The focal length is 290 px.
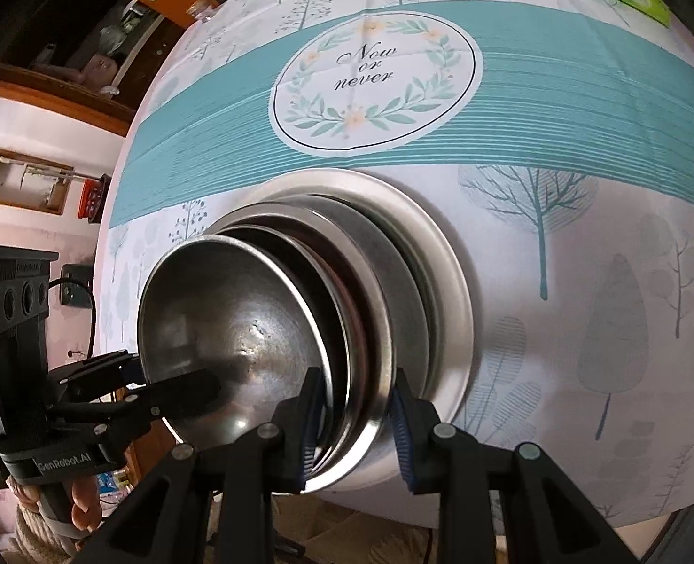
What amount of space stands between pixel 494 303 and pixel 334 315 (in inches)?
3.96

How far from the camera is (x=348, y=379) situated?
4.02 inches

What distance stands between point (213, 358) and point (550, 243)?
0.204 meters

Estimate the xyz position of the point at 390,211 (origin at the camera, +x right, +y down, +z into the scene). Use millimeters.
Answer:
(25, -41, 163)

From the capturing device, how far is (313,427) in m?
0.086

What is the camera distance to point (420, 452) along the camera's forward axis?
69 mm

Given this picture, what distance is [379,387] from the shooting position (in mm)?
106

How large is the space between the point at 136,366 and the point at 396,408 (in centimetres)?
16.7

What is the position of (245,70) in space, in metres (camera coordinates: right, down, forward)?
(-0.129, -0.272, 0.275)

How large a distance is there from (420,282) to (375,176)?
0.084 m

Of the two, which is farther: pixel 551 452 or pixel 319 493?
pixel 319 493

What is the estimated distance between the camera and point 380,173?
7.40 inches

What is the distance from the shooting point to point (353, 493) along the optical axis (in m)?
0.171

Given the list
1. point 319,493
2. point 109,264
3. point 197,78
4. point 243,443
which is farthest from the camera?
point 109,264

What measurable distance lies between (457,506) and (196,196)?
32.6cm

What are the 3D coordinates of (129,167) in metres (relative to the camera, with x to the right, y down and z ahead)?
(-0.402, -0.220, 0.388)

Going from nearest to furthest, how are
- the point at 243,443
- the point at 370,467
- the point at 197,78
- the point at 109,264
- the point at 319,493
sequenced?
the point at 243,443 < the point at 370,467 < the point at 319,493 < the point at 197,78 < the point at 109,264

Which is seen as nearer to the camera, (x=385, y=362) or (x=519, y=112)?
(x=385, y=362)

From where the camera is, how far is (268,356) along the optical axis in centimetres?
13.4

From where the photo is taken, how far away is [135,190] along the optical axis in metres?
0.355

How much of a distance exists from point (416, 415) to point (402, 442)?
0.010m

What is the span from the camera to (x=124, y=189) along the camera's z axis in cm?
38.3

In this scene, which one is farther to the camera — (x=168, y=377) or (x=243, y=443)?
(x=168, y=377)
